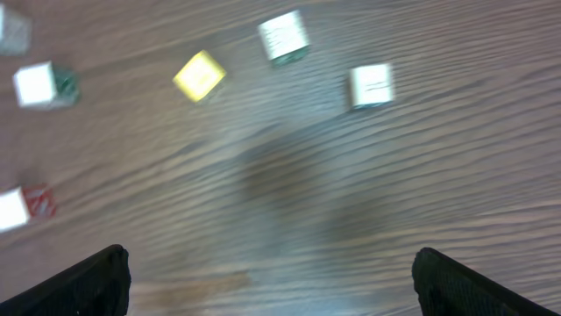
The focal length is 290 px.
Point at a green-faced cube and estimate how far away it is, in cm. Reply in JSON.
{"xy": [46, 82], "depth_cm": 24.5}
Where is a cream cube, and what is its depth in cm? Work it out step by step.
Location: (371, 77)
Endpoints: (350, 88), (392, 83)
Size in the image = √((392 - 350)² + (88 - 83)²) = 42 px
True size ≈ 3.3 cm
Depth = focal length · true size / size in the image = 290 · 3.3 / 42 = 22.8 cm
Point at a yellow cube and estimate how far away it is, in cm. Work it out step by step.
Location: (202, 74)
Endpoints: (186, 63), (212, 89)
Size in the image = √((212 - 186)² + (89 - 63)²) = 37 px
True size ≈ 3.0 cm
Depth = focal length · true size / size in the image = 290 · 3.0 / 37 = 23.5 cm
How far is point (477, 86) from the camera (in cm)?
25.3
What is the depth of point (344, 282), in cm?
26.7
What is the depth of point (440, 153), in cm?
25.7
